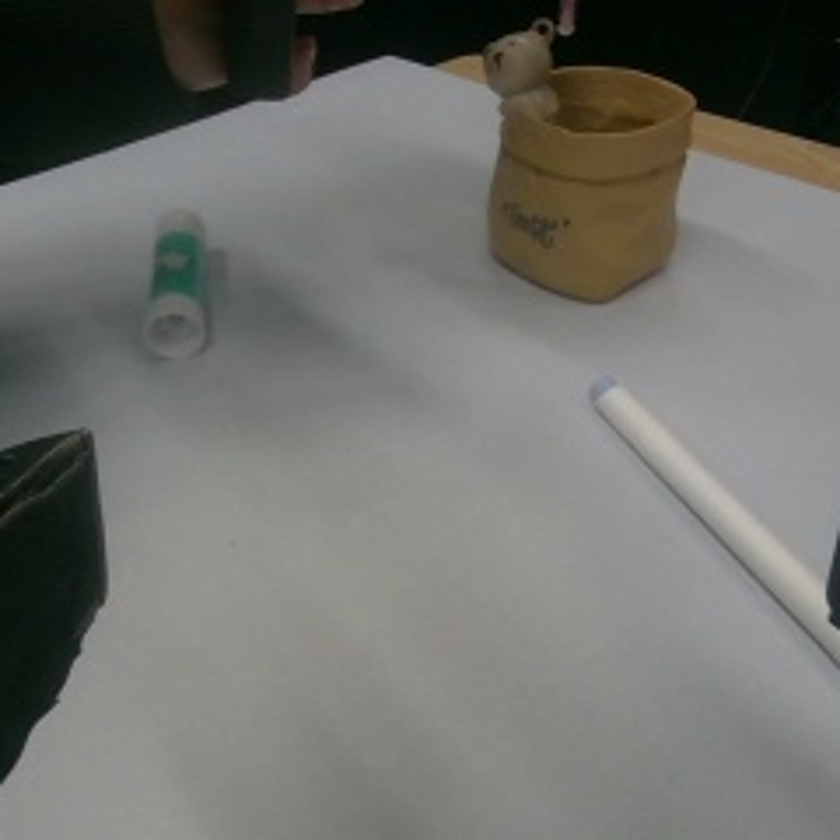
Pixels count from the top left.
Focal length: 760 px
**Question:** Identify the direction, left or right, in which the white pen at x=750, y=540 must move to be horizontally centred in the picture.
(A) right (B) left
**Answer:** (B)

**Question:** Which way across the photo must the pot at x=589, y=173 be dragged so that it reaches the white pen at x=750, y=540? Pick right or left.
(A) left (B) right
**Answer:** (B)

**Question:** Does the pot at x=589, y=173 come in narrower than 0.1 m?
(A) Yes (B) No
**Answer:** (A)

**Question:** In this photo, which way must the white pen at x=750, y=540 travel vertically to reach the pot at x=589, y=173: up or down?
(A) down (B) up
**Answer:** (B)

